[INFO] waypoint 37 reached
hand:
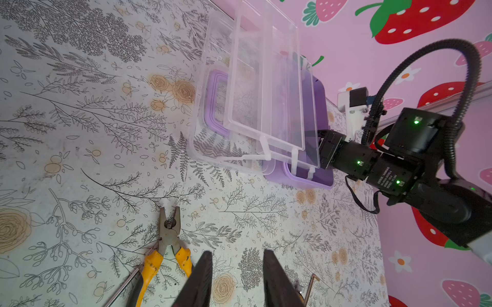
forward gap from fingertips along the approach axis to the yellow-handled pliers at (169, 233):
10.7 centimetres
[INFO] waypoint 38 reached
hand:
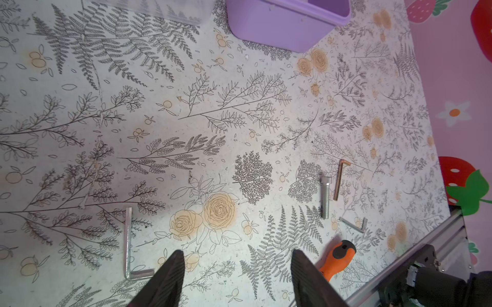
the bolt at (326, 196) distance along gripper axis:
15.0 centimetres
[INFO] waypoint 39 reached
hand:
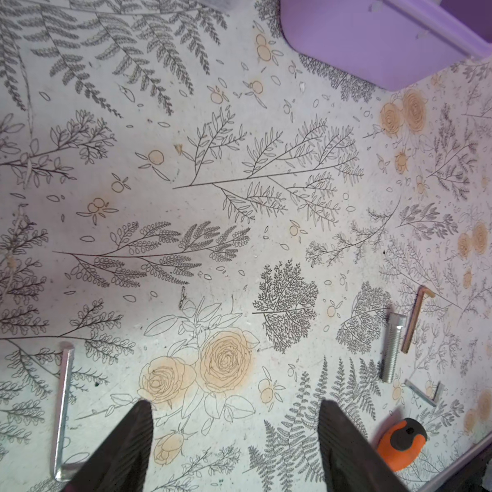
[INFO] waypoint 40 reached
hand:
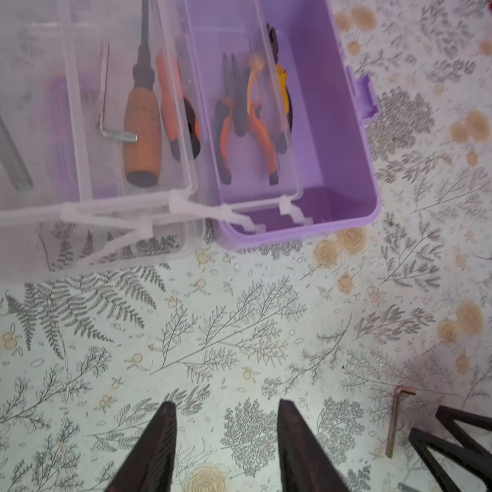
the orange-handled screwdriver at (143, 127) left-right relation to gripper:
left
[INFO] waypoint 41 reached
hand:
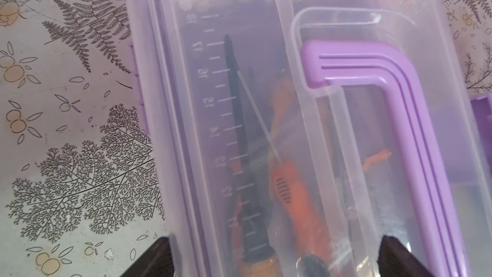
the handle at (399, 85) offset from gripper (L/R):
5.4 centimetres to the right
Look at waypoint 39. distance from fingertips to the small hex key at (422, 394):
28.6 centimetres
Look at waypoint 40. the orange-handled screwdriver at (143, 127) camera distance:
19.1 centimetres
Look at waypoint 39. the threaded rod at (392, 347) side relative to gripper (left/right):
right
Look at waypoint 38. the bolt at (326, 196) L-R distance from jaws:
13.6 centimetres to the right
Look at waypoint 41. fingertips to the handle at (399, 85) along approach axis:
4.1 centimetres
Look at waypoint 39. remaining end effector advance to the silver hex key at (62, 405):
3.3 centimetres
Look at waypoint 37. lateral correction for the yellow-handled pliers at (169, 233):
left
